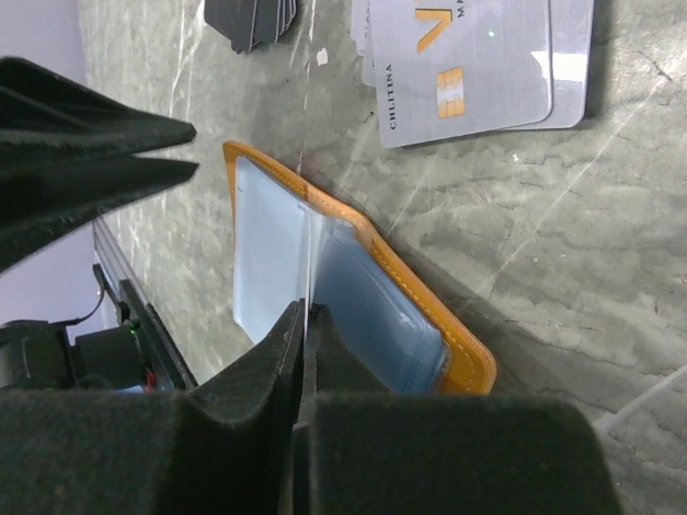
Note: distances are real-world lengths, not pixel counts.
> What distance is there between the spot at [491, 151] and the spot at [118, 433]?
It's about 10.8 centimetres.
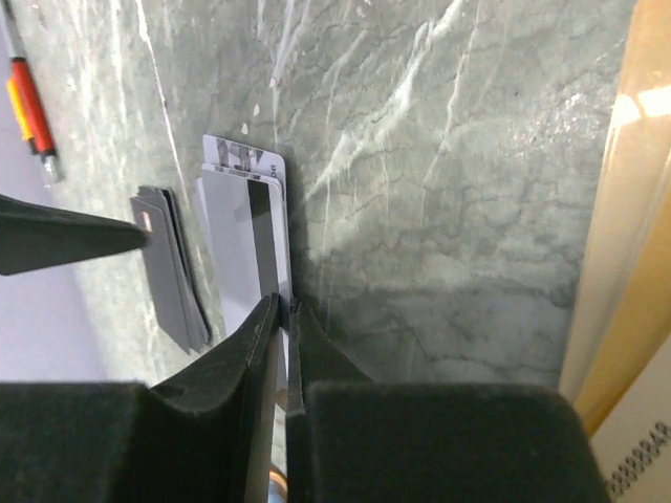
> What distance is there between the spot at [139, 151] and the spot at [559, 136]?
It's about 22.6 centimetres.
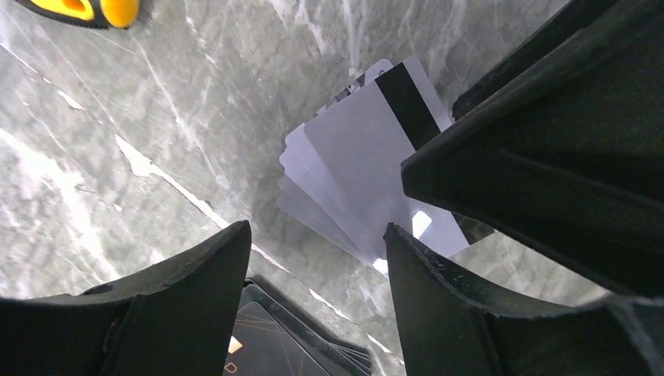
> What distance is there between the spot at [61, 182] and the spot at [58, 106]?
It's about 3.5 centimetres.
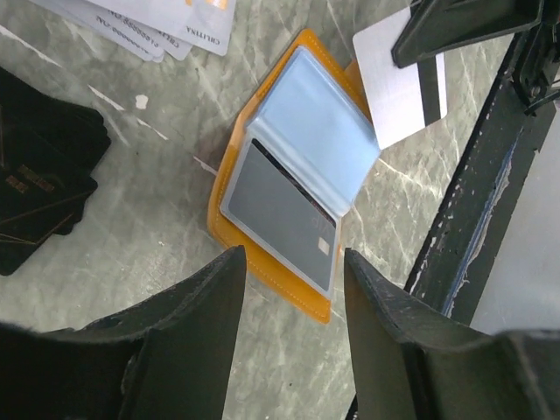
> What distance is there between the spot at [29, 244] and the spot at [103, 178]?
It's about 4.2 centimetres.
